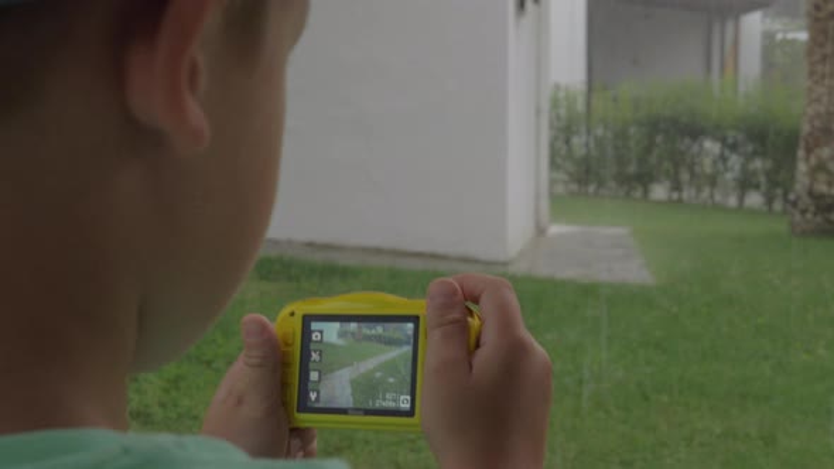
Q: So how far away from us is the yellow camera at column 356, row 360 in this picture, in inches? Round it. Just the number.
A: 37
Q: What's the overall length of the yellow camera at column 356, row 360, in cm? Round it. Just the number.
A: 11
